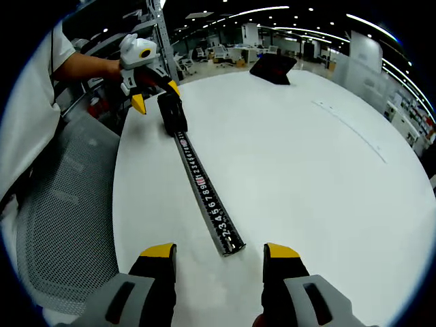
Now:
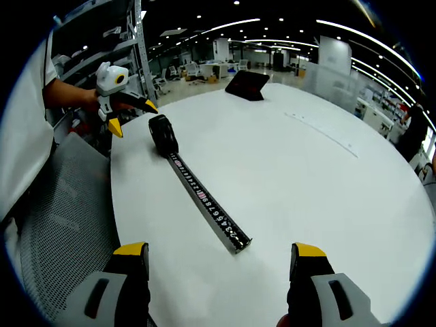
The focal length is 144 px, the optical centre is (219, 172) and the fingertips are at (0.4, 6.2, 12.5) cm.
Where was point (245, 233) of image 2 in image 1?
[240, 234]
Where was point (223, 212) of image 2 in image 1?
[219, 205]
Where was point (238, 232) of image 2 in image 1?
[232, 232]
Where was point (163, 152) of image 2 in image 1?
[170, 131]
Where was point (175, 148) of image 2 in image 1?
[184, 127]
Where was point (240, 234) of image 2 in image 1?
[234, 234]
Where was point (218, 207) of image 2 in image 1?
[215, 197]
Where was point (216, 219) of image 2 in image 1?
[210, 211]
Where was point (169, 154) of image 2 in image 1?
[176, 132]
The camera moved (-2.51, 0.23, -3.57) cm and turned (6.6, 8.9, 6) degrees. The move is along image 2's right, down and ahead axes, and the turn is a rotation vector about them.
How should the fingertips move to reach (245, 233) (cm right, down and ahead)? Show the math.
Match in image 1: (240, 234)
Lens distortion: small
Corrected for the turn = (240, 234) rotated by (-6.6, -8.9, -6) degrees = (226, 252)
Parallax in x = 226 - 245 = -19 px
Pixels from centre = 226 - 219 = 7 px
Depth = (focal length * move right - pixels from centre * move ahead) / parallax = (144 * (-2.51) - 7 * (-3.57)) / (-19) = (-361.44 - (-24.99)) / (-19) = -336.45 / (-19) = 17.7 cm
Right of the camera ~ 3.4 cm
Down from the camera ~ 8.0 cm
From the fingertips = (right, down, depth) - fingertips = (3.4, 8.0, 17.7) - (0.4, 6.2, 12.5) = (3.0, 1.8, 5.2) cm
Would closing now pinch that exact spot? no
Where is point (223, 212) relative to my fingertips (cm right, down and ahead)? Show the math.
Match in image 1: (219, 205)
Lens distortion: small
Corrected for the turn = (219, 205) rotated by (-6.6, -8.9, -6) degrees = (201, 224)
Parallax in x = 201 - 223 = -22 px
Pixels from centre = 201 - 219 = -18 px
Depth = (focal length * move right - pixels from centre * move ahead) / parallax = (144 * (-2.51) - (-18) * (-3.57)) / (-22) = (-361.44 - 64.26) / (-22) = -425.7 / (-22) = 19.3 cm
Right of the camera ~ 0.4 cm
Down from the camera ~ 5.5 cm
From the fingertips = (right, down, depth) - fingertips = (0.4, 5.5, 19.3) - (0.4, 6.2, 12.5) = (0.0, -0.7, 6.8) cm
Would closing now pinch that exact spot? no
